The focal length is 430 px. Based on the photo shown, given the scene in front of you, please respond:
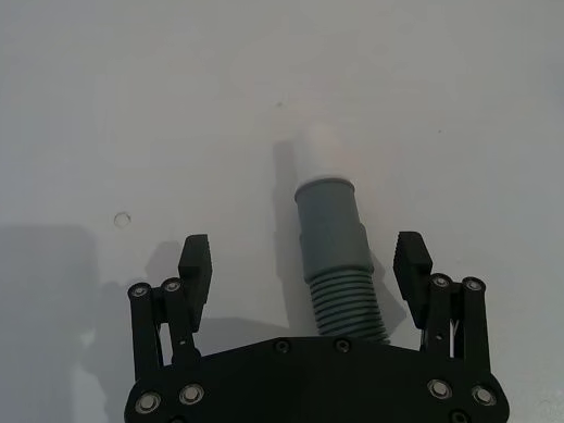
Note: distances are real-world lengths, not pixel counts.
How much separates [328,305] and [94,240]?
0.101 metres

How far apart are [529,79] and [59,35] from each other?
25.0cm

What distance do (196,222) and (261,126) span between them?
0.056 m

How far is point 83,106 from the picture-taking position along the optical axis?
0.665ft

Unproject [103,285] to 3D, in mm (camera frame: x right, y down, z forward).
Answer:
(-72, 30, 174)

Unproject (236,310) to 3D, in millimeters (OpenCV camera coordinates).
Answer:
(-18, 40, 174)

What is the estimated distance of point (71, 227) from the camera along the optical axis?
181 millimetres

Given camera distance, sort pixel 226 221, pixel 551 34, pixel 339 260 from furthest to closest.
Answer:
pixel 551 34 → pixel 226 221 → pixel 339 260

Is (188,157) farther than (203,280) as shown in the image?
Yes

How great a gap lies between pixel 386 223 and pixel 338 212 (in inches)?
1.49

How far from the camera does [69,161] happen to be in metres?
0.192

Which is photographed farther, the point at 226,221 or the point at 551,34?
the point at 551,34

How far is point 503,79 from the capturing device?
22.5 cm

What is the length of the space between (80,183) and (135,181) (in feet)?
0.077

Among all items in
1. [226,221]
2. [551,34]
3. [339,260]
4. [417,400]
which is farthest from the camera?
[551,34]

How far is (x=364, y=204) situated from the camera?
19.3 cm

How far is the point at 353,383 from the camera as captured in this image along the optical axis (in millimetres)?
99

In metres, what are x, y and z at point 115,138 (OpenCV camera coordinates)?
(-0.077, -0.034, 0.198)

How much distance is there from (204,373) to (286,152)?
0.392ft

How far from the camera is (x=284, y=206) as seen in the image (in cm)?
19.0

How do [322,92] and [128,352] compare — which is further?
[322,92]

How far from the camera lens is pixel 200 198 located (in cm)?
19.0

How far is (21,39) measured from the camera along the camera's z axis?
0.214 m
